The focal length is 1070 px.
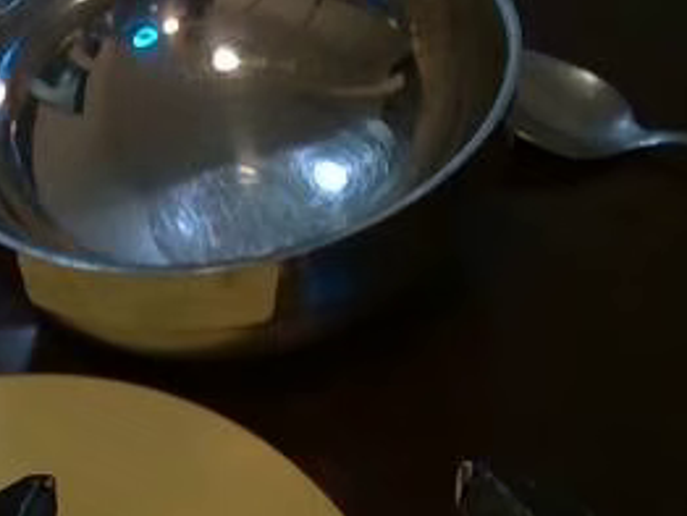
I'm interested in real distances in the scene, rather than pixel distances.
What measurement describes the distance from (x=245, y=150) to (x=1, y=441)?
0.12m

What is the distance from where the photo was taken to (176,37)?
338mm

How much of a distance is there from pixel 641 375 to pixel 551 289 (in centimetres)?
3.8

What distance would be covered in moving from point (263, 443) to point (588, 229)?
5.10 inches

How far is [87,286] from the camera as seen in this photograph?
24.8 centimetres

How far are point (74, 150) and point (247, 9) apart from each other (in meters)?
0.08

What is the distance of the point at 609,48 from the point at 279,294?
0.20 meters

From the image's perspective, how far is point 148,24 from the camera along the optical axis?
1.107ft

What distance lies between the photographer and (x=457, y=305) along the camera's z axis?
0.32m

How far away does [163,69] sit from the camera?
0.33 m

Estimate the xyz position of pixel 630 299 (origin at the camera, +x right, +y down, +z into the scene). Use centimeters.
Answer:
(8.0, 1.3, 31.6)

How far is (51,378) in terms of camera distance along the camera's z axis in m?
0.28

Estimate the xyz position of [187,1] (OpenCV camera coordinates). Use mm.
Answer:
(-50, -82, 343)

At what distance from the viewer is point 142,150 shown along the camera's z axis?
1.039 feet

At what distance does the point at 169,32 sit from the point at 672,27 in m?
0.19

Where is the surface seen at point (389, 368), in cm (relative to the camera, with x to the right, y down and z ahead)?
(1.2, 3.1, 30.1)

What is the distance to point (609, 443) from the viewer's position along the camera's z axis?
280 millimetres

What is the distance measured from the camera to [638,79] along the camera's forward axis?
0.39 metres
